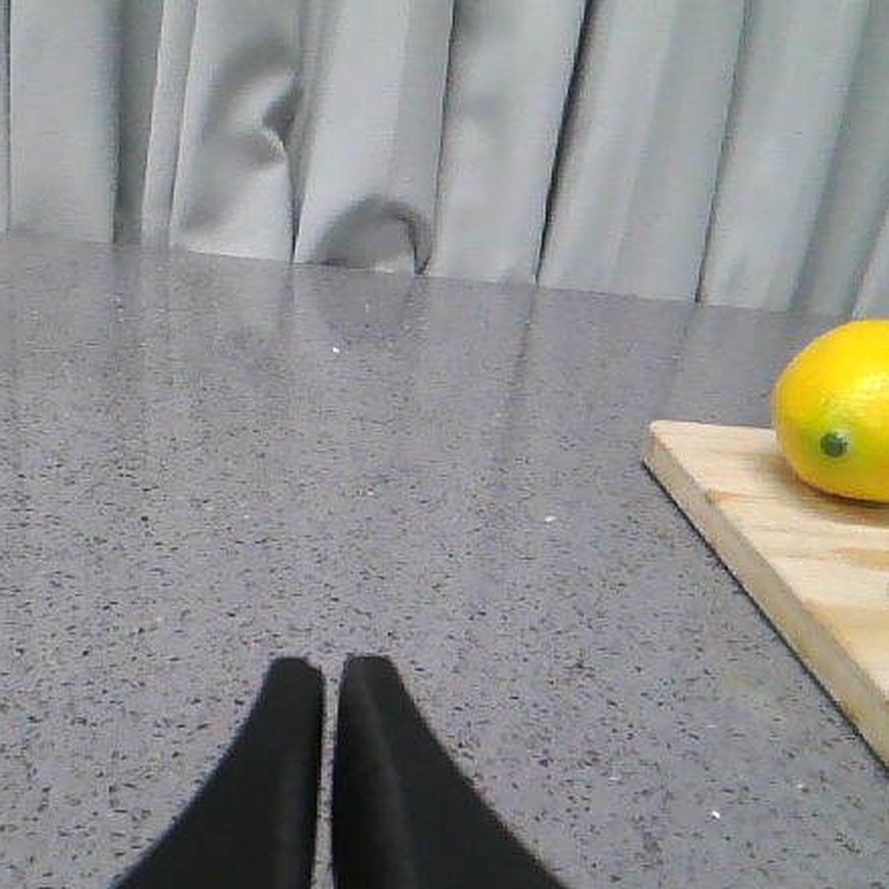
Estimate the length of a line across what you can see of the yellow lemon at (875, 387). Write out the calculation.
True size ≈ 6.5 cm
Endpoints: (875, 320), (875, 502)
Size in the image = 502 - 320 = 182 px
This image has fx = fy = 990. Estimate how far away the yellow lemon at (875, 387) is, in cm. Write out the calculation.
Depth = focal length * true size / size in the image = 990 * 6.5 / 182 = 35.4 cm
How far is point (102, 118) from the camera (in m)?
0.679
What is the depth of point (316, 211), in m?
0.702
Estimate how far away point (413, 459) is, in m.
0.406
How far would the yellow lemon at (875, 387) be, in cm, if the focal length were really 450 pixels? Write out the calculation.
Depth = focal length * true size / size in the image = 450 * 6.5 / 182 = 16.1 cm
